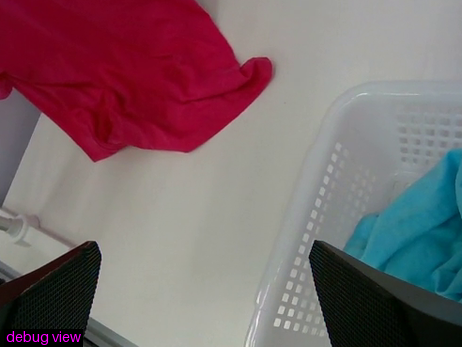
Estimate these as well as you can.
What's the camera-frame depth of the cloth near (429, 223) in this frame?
29.4 cm
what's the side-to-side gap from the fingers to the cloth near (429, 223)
18.1 cm to the right
